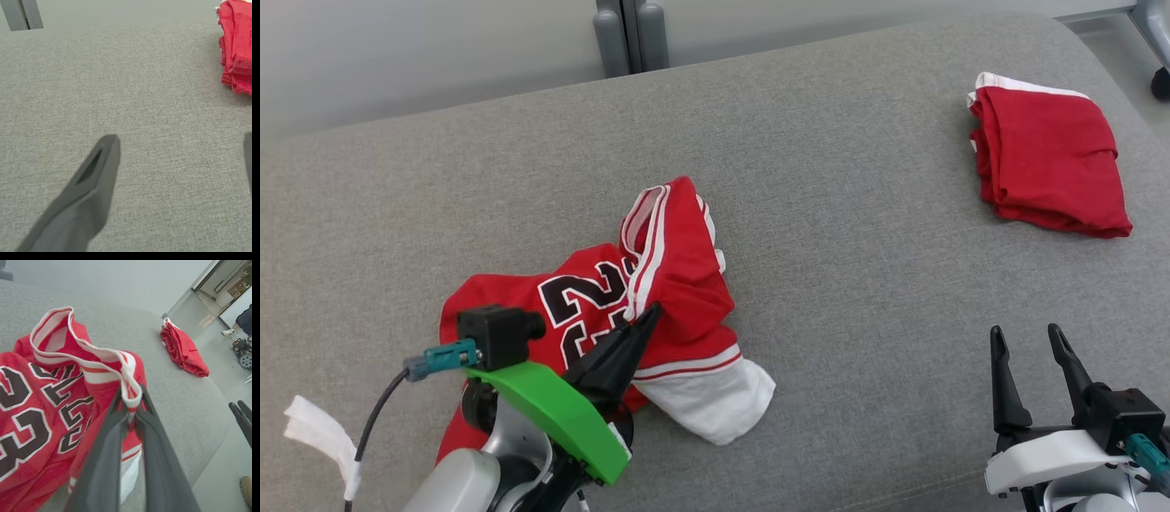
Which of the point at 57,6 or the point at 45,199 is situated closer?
the point at 45,199

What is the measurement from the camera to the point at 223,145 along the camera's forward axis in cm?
22.8

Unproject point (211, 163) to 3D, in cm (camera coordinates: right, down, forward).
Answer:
(6.2, 2.7, 21.8)

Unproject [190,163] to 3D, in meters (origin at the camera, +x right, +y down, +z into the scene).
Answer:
(0.047, 0.027, 0.220)

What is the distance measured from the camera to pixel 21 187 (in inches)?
8.65

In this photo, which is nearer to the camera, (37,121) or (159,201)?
(159,201)

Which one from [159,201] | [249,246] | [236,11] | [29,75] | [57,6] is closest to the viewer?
[249,246]

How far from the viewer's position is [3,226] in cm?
20.0

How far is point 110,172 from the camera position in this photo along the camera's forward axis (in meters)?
0.098

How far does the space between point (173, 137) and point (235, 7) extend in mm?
164

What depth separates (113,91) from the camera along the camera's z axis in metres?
0.292

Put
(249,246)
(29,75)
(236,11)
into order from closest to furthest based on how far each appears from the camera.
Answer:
(249,246)
(236,11)
(29,75)

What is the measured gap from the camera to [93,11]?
0.741 metres

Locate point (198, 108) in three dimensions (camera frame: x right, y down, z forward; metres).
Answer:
(0.063, -0.015, 0.262)

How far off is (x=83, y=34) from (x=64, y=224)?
0.363 m

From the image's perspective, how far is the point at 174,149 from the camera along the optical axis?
9.06 inches

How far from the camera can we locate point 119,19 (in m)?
0.752

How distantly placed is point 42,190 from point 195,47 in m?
0.232

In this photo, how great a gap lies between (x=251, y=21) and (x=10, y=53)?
27.0 centimetres

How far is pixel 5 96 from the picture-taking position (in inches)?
11.86

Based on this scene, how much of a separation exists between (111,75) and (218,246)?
0.639 ft

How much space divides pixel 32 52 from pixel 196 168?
0.252 metres

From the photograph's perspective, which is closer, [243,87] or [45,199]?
[45,199]
